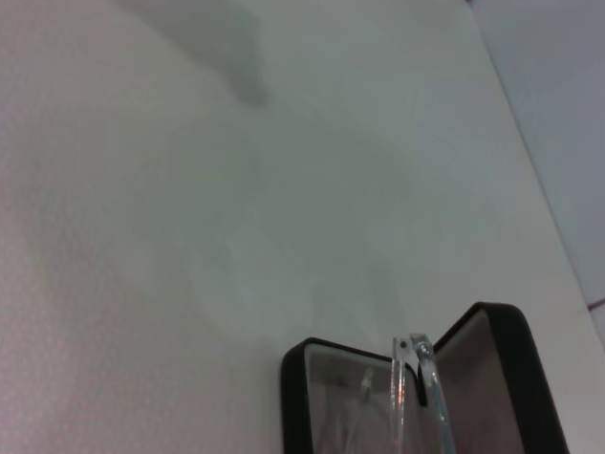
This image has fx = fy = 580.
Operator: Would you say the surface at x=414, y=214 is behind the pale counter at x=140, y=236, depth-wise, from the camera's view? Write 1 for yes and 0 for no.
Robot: 1
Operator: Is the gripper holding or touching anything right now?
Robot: I can't tell, because no gripper fingers can be clearly made out in this view.
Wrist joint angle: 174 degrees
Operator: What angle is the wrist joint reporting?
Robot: The wrist joint is reporting 174 degrees.
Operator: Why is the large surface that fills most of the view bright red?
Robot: It isn't bright red; the surface is a pale greyish white.
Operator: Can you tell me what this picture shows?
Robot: It shows a pale, shadowed surface with a black-edged, grey-lined object at the lower right that has slim, see-through pieces in front of it.
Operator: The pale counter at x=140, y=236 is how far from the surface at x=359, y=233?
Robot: about 134 millimeters
